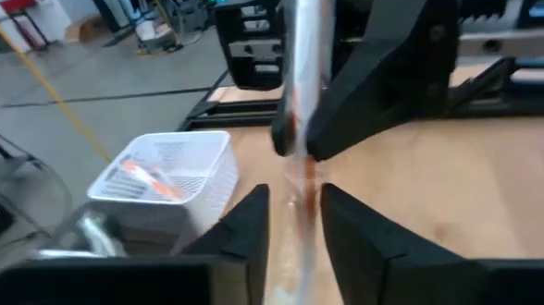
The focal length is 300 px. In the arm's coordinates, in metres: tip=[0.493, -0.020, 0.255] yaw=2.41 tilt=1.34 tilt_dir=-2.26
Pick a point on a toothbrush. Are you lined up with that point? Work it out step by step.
Toothbrush: at (304, 82)
Where the gripper would land if lowered straight down: (292, 193)
Offset right in the image ≈ 0.011 m
Offset up in the image ≈ 0.012 m
Image right, in the arm's axes = (cos(yaw), sin(yaw)) = (cos(2.41), sin(2.41)) = (-0.744, 0.668)
Image up, in the arm's axes = (-sin(yaw), cos(yaw)) = (-0.668, -0.744)
Move = offset right × image right + offset up × image up = 0.011 × (-0.744, 0.668) + 0.012 × (-0.668, -0.744) = (-0.016, -0.002) m
Target = tip + move = (0.493, -0.020) + (-0.016, -0.002) = (0.477, -0.022) m
Length of the move = √((-0.016)² + (-0.002)²) = 0.016 m
Lined up (within 0.02 m)? 0.016 < 0.02, so yes
